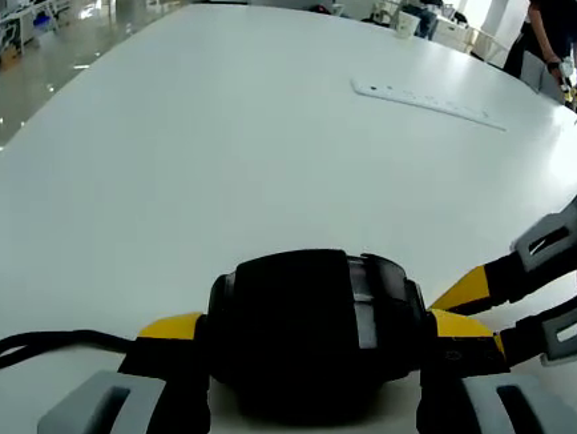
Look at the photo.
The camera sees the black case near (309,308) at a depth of 78 mm.
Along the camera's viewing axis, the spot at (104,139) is 257 mm out.
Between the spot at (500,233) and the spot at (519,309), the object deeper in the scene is the spot at (500,233).
